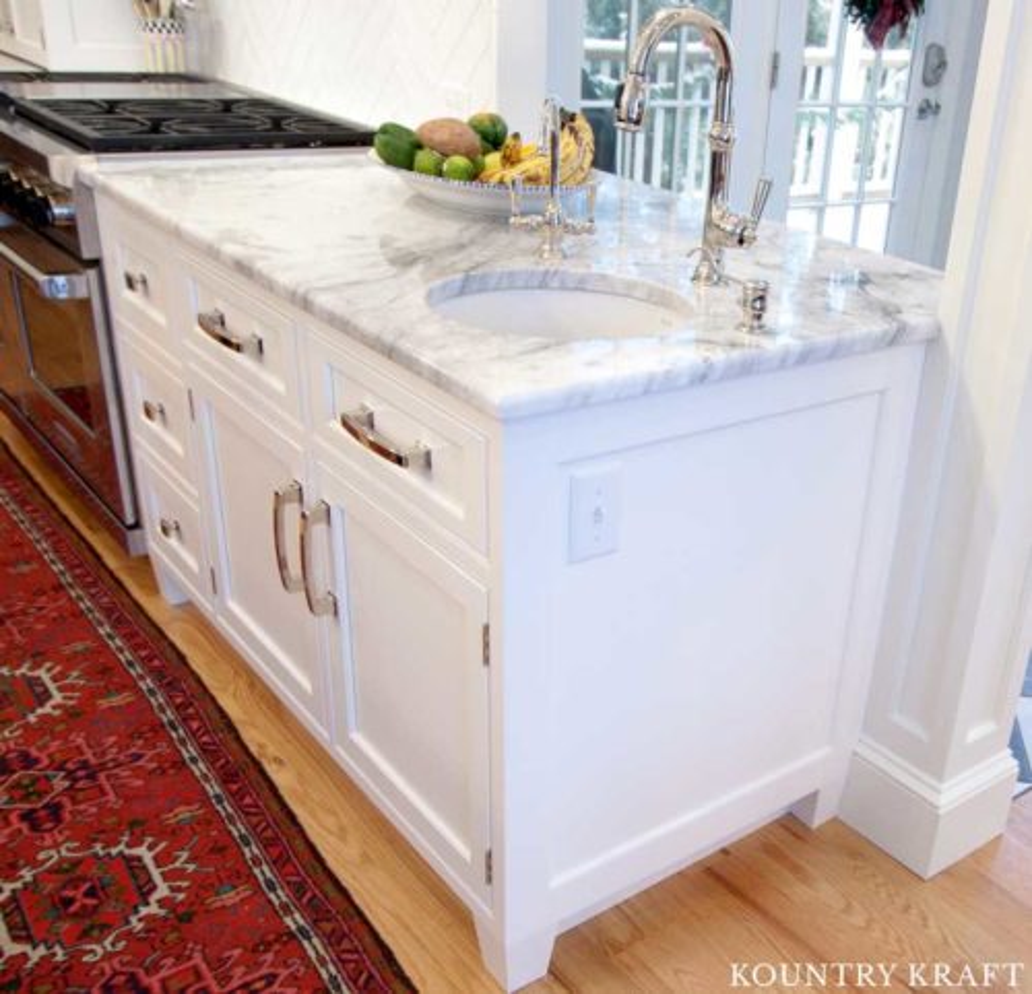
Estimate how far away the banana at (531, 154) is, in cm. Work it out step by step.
Edges: (484, 156), (594, 158)
Actual size ≈ 18.0 cm
Size in the image = √((594 − 484)² + (158 − 156)²) = 110 px
Focal length ≈ 1080 px
Depth = focal length × actual size / size in the image = 1080 × 18.0 / 110 = 176.7 cm
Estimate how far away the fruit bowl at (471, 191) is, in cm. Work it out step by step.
Edges: (376, 163), (596, 186)
Actual size ≈ 37.0 cm
Size in the image = √((596 − 376)² + (186 − 163)²) = 221 px
Depth = focal length × actual size / size in the image = 1080 × 37.0 / 221 = 180.8 cm
